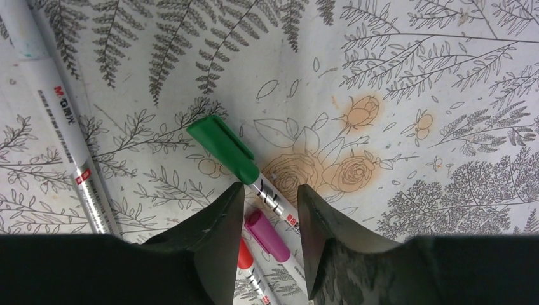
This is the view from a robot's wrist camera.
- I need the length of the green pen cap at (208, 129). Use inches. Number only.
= 1.6
